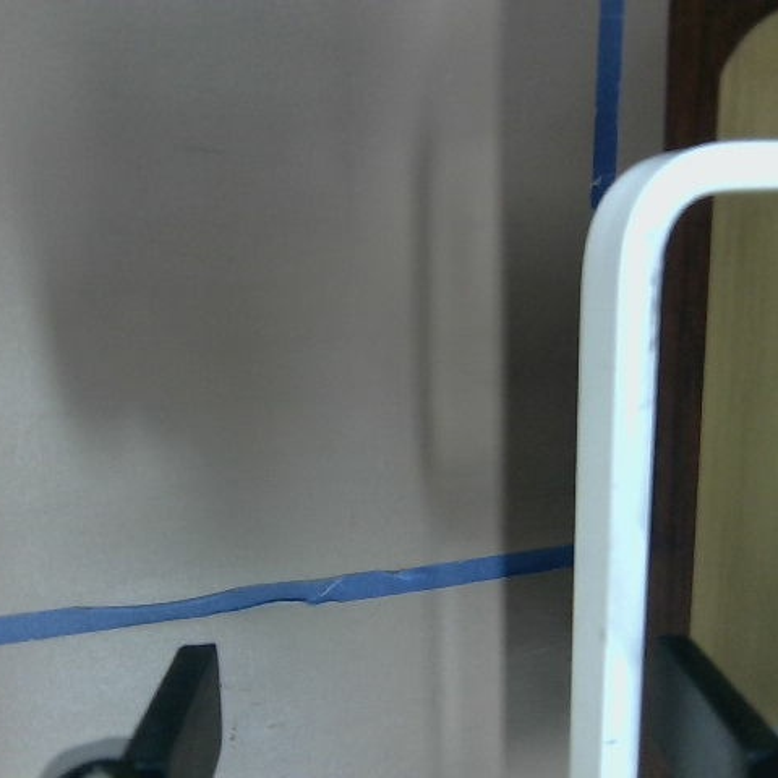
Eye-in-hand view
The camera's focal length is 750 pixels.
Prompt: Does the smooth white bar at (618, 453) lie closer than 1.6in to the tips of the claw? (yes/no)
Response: No.

